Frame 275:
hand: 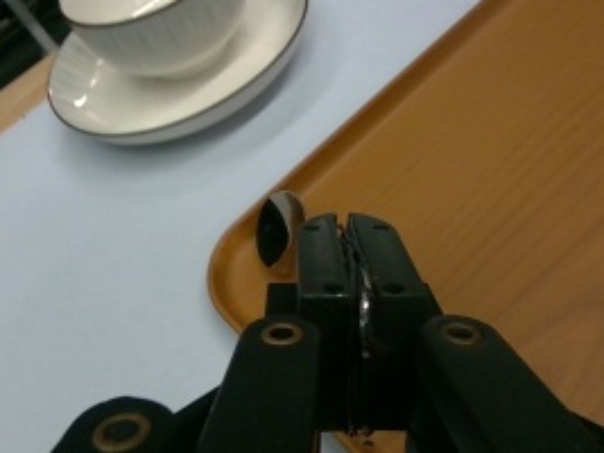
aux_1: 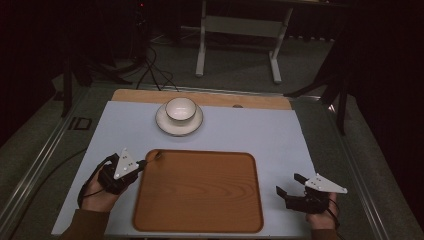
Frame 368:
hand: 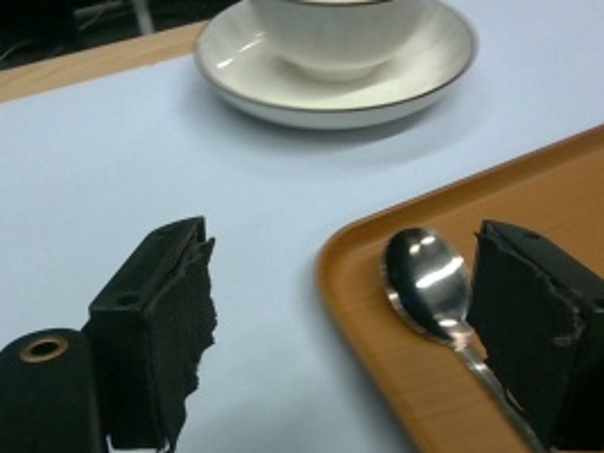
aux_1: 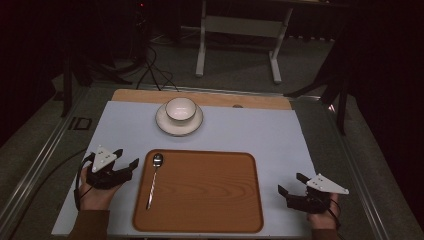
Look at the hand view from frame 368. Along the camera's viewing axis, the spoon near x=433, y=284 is 20.4 centimeters out.
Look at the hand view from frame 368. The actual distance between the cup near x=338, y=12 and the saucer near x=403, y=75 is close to 8.6 centimeters.
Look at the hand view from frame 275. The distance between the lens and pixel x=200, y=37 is 28.2 centimeters.
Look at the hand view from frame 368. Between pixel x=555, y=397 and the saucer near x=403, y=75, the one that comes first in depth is pixel x=555, y=397.
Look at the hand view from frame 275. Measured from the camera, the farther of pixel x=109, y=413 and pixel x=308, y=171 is pixel x=308, y=171.
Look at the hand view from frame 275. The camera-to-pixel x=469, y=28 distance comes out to 28.4 centimeters.
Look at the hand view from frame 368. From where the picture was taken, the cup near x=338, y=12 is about 26.6 centimeters away.
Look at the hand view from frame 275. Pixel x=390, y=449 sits 17.9 centimeters from the camera.
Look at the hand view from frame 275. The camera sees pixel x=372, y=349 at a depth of 8.1 centimeters.
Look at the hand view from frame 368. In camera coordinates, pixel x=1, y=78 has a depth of 41.3 centimeters.
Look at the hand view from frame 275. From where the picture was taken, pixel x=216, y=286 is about 22.7 centimeters away.
